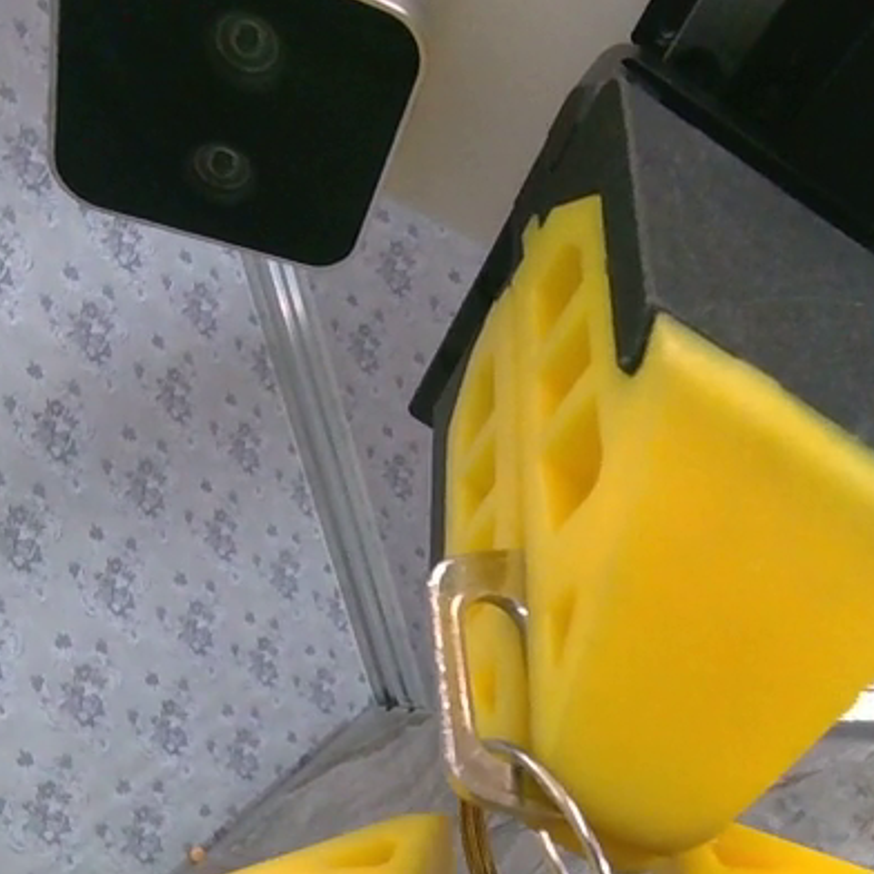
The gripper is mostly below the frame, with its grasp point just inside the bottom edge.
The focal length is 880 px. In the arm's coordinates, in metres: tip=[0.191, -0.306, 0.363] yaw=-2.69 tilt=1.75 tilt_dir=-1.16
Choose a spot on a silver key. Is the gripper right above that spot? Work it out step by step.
Silver key: at (467, 676)
Spot straight below the gripper: (551, 861)
Gap right in the picture: about -0.002 m
Gap up in the picture: about -0.008 m (measured parallel to the ground, though from here the point appears above the landing spot)
Picture right, in the arm's axes = (cos(yaw), sin(yaw)) = (cos(-2.69), sin(-2.69)) = (-0.900, -0.436)
Picture up, in the arm's axes = (-sin(yaw), cos(yaw)) = (0.436, -0.900)
Move = gap right * picture right + gap up * picture up = -0.002 * (-0.900, -0.436) + (-0.008) * (0.436, -0.900) = (-0.002, 0.008) m
Target = tip + move = (0.191, -0.306) + (-0.002, 0.008) = (0.189, -0.298) m
Distance to move = sqrt((-0.002)^2 + 0.008^2) = 0.008 m
Lined up (within 0.02 m)? 0.008 < 0.02, so yes
